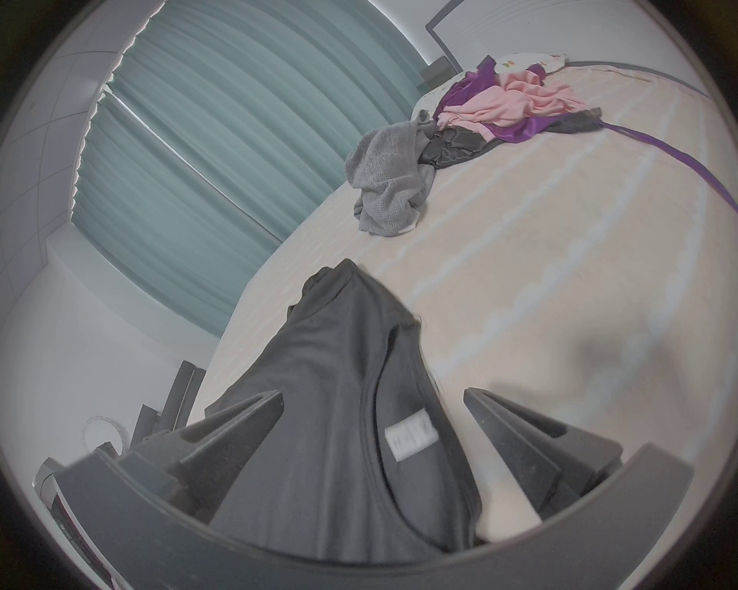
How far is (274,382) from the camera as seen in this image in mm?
259

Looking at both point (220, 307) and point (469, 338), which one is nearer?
point (469, 338)

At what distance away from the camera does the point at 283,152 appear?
1.113 metres

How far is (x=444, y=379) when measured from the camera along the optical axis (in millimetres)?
127

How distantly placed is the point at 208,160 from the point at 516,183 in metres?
1.781

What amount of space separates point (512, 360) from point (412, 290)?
113mm

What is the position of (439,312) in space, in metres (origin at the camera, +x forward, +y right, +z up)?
(0.162, 0.060, -0.014)

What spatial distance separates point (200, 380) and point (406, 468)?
8.444ft

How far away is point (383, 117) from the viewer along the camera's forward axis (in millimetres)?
1068

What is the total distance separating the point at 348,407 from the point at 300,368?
106mm

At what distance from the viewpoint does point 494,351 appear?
11.6 centimetres

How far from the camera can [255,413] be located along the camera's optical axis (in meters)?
0.068

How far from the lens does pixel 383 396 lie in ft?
0.468

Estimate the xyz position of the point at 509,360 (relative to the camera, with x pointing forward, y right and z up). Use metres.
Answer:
(0.106, 0.089, -0.041)

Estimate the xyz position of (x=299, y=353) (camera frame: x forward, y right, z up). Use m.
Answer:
(0.260, -0.095, -0.079)

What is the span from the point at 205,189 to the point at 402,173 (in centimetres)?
167.5

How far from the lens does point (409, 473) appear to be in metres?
0.101

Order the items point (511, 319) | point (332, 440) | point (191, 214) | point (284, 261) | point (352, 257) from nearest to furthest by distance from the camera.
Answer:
point (511, 319) < point (332, 440) < point (352, 257) < point (284, 261) < point (191, 214)

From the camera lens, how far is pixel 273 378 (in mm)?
264

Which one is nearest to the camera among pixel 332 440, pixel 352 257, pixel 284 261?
pixel 332 440

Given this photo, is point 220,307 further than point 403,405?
Yes

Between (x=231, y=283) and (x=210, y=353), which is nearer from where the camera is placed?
(x=231, y=283)

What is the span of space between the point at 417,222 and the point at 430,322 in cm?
16.1
